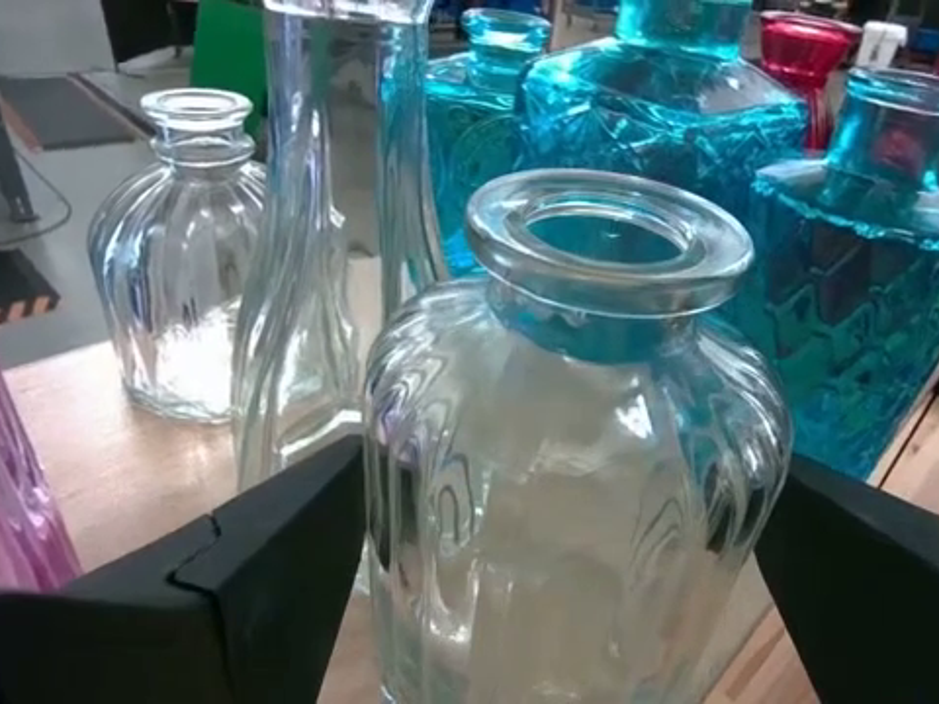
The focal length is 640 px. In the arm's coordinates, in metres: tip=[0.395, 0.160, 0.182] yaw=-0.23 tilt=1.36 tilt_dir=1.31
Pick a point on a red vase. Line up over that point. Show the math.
Red vase: at (804, 42)
Going straight down, the gripper lands at: (565, 467)
Offset right in the image ≈ 0.093 m
Offset up in the image ≈ 0.175 m
Image right, in the arm's axes = (cos(yaw), sin(yaw)) = (cos(-0.23), sin(-0.23)) = (0.974, -0.228)
Image up, in the arm's axes = (-sin(yaw), cos(yaw)) = (0.228, 0.974)
Move = offset right × image right + offset up × image up = 0.093 × (0.974, -0.228) + 0.175 × (0.228, 0.974) = (0.130, 0.149) m
New position = tip + move = (0.395, 0.160) + (0.130, 0.149) = (0.525, 0.309) m
Distance to move = √(0.130² + 0.149²) = 0.198 m
Lined up before moving (within 0.02 m)? 0.198 ≥ 0.02, so no
